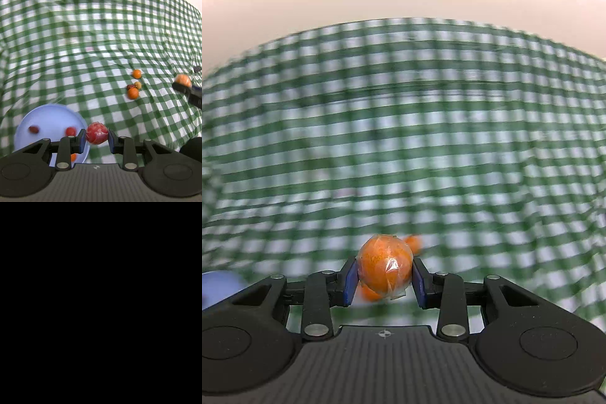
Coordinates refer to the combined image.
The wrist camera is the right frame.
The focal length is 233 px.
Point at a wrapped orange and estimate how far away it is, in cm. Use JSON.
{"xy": [384, 267], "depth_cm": 12.4}
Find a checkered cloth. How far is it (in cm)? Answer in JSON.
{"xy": [418, 140], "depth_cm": 55.3}
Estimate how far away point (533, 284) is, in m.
0.293
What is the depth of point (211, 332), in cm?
4.4
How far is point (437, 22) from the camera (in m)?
0.466
